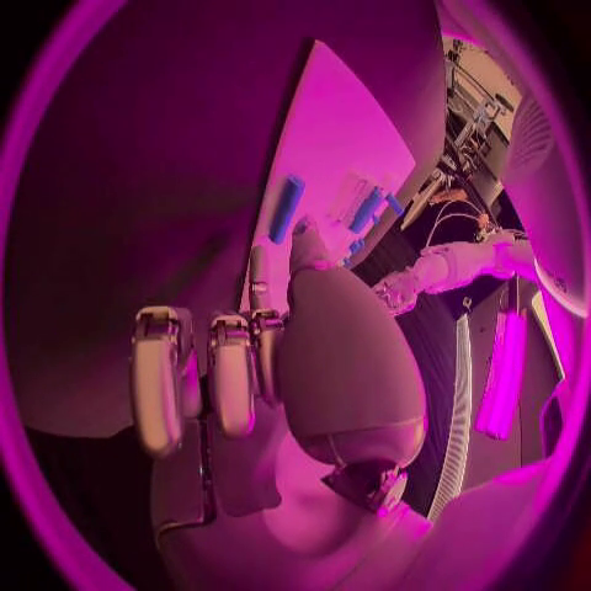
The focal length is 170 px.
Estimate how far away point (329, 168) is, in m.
0.138
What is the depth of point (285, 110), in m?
0.079
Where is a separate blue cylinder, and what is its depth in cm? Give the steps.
Position in the image: (292, 191)
Opposite edges: (274, 241), (297, 178)
Apparent size = sqrt((297 - 274)^2 + (241 - 178)^2) = 67 px
Real size ≈ 4.9 cm
Distance = focal length * real size / apparent size = 170 * 4.9 / 67 = 12.4 cm
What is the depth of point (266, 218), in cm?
13.7
